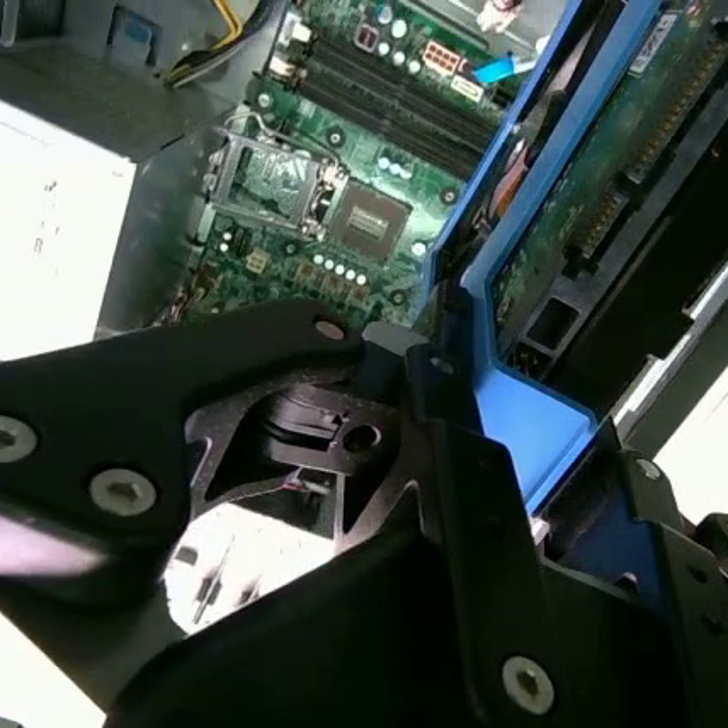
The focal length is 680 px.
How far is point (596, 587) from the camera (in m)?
0.093
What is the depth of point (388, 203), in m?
0.410
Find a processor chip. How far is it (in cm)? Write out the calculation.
Position in the image: (369, 221)
Edge pixels: (339, 207), (399, 237)
Size in pixels = √((399 - 339)² + (237 - 207)²) = 67 px
True size ≈ 4.0 cm
Depth = focal length · true size / size in pixels = 680 · 4.0 / 67 = 40.6 cm
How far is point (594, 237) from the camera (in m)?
0.126
